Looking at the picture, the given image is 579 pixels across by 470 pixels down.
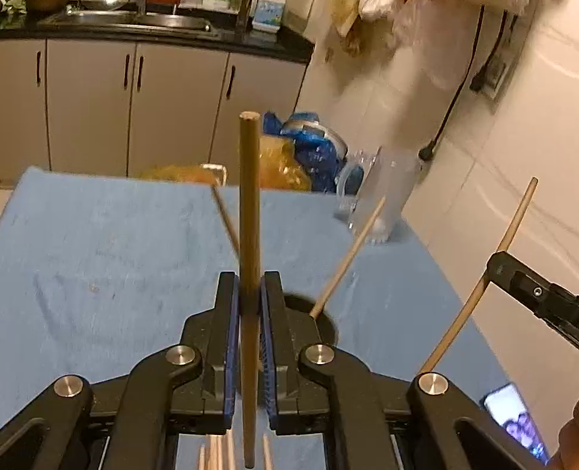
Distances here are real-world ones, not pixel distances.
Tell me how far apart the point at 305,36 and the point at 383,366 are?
1402 mm

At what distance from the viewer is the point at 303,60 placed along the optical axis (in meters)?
1.39

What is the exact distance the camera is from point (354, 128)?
3.640 ft

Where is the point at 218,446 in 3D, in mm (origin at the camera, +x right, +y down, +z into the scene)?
(-59, 198, 294)

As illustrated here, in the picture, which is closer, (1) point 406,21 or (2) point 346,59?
(1) point 406,21

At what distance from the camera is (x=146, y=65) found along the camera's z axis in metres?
1.20

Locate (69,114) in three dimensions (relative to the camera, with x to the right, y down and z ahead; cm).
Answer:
(-88.4, -46.9, 121.9)

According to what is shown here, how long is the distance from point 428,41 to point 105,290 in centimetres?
72.0

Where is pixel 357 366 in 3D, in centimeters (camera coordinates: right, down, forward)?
(1.6, 3.0, 7.8)

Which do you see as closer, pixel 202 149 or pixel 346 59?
pixel 346 59

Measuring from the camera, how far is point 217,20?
60.39 inches

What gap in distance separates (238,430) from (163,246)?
0.26m

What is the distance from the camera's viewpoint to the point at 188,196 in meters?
0.57

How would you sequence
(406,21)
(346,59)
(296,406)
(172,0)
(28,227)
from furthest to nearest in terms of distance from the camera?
(172,0)
(346,59)
(406,21)
(28,227)
(296,406)

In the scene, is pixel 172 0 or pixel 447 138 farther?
pixel 172 0

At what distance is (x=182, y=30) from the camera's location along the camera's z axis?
1235 millimetres

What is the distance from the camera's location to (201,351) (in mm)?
81

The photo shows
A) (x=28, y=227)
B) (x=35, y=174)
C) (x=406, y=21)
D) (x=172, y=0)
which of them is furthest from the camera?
(x=172, y=0)

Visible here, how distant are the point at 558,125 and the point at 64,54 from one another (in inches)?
59.44

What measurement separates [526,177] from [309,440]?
1.841 ft

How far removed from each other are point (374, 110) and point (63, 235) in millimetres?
882

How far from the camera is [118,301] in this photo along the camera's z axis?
383 mm

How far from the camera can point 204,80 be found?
131.5cm
